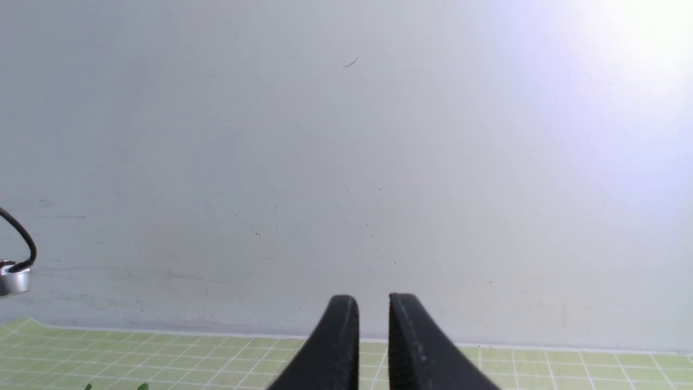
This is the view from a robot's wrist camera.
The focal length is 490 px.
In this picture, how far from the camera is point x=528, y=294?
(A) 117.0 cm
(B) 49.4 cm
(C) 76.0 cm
C

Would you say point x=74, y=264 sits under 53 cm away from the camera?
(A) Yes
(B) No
B

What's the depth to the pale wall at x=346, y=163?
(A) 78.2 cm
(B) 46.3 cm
A

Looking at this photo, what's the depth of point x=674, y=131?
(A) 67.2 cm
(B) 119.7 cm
A

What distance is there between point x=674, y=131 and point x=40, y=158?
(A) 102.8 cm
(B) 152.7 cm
A

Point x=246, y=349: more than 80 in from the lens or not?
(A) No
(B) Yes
A

